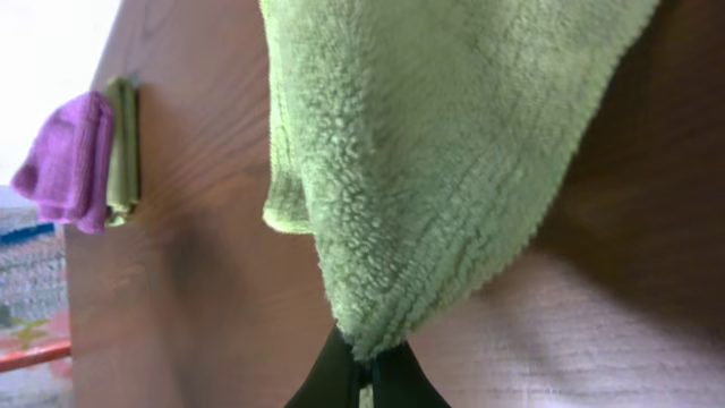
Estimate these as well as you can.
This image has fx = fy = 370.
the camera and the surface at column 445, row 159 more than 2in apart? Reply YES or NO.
YES
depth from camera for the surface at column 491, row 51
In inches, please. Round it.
Around 4in.
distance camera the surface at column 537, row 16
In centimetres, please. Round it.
11cm or so.
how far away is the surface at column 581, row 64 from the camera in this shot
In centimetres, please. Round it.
I'd say 11cm.
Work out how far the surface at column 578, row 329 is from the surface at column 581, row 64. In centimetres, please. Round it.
Close to 8cm.
